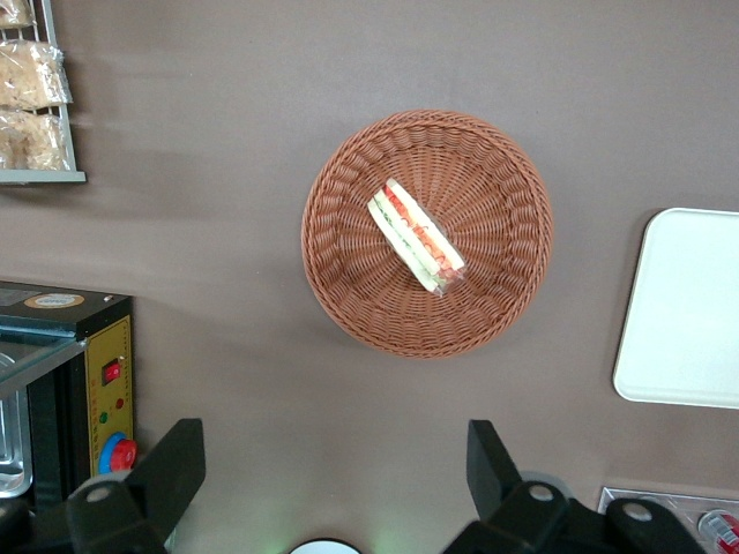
round reddish-brown wicker basket (x, y) - (x=508, y=278)
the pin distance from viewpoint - Not visible.
dist the sandwich near (x=416, y=236) to the spot at pixel (x=321, y=16) - 284 millimeters.
measured distance the cream tray near (x=687, y=312) to the spot at pixel (x=396, y=244) - 410 millimeters.
